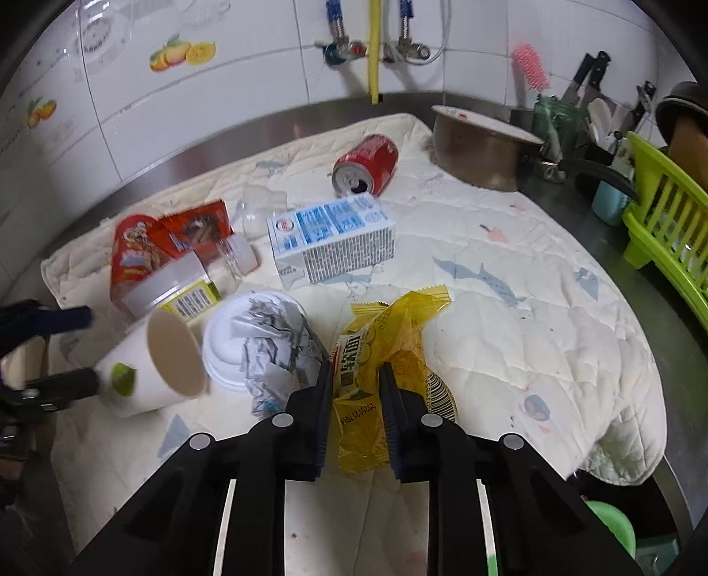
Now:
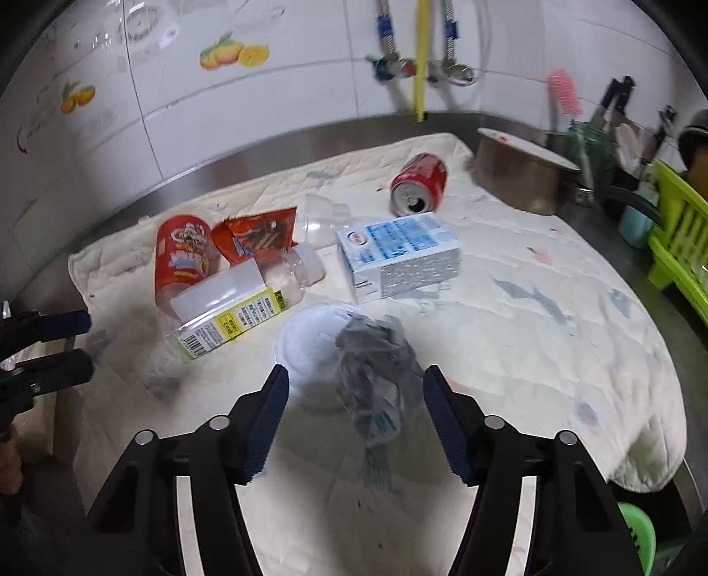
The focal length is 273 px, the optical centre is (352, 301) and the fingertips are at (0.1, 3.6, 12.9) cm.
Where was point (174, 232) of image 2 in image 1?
[126, 232]
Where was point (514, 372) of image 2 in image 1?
[449, 360]
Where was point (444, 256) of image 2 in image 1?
[373, 237]
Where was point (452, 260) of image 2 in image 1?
[383, 241]
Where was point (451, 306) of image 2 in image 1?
[382, 289]
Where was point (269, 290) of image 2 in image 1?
[202, 282]
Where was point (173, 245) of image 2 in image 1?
[125, 245]
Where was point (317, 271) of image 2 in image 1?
[249, 260]
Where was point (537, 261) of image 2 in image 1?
[490, 239]
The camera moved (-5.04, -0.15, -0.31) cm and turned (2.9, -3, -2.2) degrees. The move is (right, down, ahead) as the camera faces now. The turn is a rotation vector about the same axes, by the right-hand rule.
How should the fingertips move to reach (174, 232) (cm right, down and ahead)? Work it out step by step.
Match in image 1: (126, 232)
Lens distortion: too large to triangulate
Depth ≈ 25.0 cm
Right of the camera ≈ -20.0 cm
Down from the camera ≈ -7.6 cm
From the fingertips = (right, down, depth) - fingertips = (-20.0, -7.6, 25.0) - (0.1, 3.6, 12.9) = (-20.1, -11.2, 12.1) cm
Is that point where the fingertips would close? no
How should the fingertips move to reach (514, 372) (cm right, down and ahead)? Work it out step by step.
Match in image 1: (449, 360)
Lens distortion: too large to triangulate
Depth ≈ 18.1 cm
Right of the camera ≈ 12.6 cm
Down from the camera ≈ 5.5 cm
From the fingertips = (right, down, depth) - fingertips = (12.6, 5.5, 18.1) - (0.1, 3.6, 12.9) = (12.5, 1.9, 5.2) cm
Is that point where the fingertips would close? no
